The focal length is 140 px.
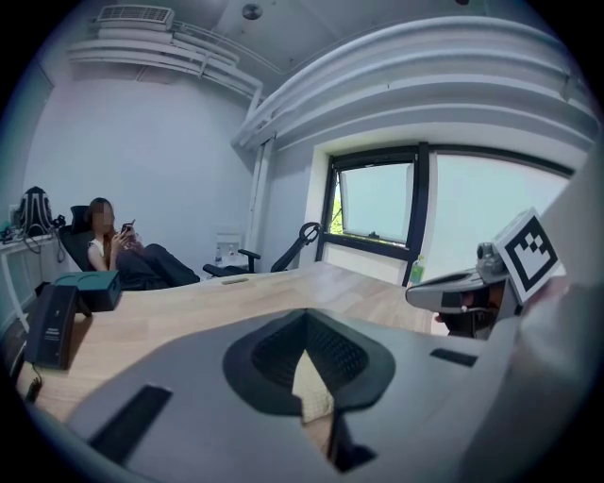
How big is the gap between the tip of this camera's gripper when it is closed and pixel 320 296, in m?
0.462

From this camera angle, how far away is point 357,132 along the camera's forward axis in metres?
0.947

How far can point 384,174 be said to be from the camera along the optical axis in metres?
1.199

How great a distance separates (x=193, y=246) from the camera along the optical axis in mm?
1532

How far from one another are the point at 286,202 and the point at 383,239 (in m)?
1.120

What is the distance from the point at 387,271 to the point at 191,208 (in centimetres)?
220.8

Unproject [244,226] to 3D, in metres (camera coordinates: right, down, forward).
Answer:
(-0.843, -0.187, 1.980)

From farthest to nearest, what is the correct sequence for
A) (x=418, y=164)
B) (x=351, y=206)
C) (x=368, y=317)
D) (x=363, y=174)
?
(x=351, y=206) → (x=363, y=174) → (x=418, y=164) → (x=368, y=317)

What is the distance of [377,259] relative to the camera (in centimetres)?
116.2

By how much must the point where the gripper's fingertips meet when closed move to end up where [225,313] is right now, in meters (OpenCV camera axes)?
(-0.228, 0.157, 0.237)

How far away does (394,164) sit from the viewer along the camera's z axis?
1023 millimetres

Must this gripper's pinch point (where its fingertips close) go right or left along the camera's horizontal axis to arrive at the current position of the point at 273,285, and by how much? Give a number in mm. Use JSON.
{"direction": "left", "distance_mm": 134}

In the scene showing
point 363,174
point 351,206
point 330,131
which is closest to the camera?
point 330,131

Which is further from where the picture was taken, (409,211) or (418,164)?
(409,211)

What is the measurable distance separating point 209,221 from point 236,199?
0.466 meters

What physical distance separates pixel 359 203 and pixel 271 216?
1.068 metres

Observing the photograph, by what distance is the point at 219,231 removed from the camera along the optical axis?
173.5 centimetres

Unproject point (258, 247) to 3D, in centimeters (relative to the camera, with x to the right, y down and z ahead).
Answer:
(-57.8, 10.4, 179.1)

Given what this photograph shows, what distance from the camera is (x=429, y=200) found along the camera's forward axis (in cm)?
82.1

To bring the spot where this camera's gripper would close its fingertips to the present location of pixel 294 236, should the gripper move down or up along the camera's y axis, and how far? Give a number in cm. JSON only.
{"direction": "up", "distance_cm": 8.8}

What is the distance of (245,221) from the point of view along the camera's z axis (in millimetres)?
1977

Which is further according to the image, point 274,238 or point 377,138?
point 274,238

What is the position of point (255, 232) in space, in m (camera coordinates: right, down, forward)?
(-0.585, -0.088, 1.699)

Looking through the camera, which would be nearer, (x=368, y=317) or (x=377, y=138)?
(x=368, y=317)

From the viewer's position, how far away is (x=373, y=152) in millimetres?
1115

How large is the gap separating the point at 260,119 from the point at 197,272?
1.941 meters

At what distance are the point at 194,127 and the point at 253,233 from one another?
5.249ft
